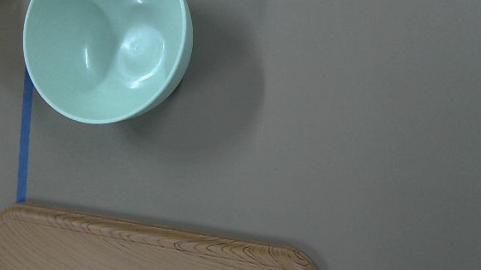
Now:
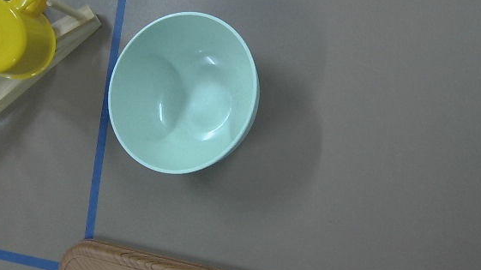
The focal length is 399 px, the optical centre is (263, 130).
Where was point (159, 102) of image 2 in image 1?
[85, 48]
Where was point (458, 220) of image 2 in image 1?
[405, 160]
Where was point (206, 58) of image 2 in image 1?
out of view
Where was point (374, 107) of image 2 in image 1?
[318, 45]
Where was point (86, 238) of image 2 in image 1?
[17, 202]
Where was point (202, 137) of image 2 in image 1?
[133, 85]
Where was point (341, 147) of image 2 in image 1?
[285, 90]
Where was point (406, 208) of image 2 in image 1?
[353, 150]
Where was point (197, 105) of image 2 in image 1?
[129, 50]
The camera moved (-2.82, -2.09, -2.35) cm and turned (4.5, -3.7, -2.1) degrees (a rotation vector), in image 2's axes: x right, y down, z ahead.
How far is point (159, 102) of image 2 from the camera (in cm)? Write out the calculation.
In image 1: (85, 48)
Lens distortion: small
With the camera's turn undone = (85, 48) rotated by (-4.5, 3.7, 2.1) degrees = (120, 76)
Parallax in x = 120 - 159 = -39 px
Pixels from centre = 120 - 263 = -143 px
Depth = (focal length * move right - pixels from centre * move ahead) / parallax = (399 * (-2.82) - (-143) * (-2.35)) / (-39) = (-1125.18 - 336.05) / (-39) = -1461.23 / (-39) = 37.5 cm
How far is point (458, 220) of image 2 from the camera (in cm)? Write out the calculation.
In image 1: (405, 160)
Lens distortion: small
With the camera's turn undone = (405, 160) rotated by (-4.5, 3.7, 2.1) degrees = (434, 199)
Parallax in x = 434 - 458 = -24 px
Pixels from centre = 434 - 263 = 171 px
Depth = (focal length * move right - pixels from centre * move ahead) / parallax = (399 * (-2.82) - 171 * (-2.35)) / (-24) = (-1125.18 - (-401.85)) / (-24) = -723.33 / (-24) = 30.1 cm
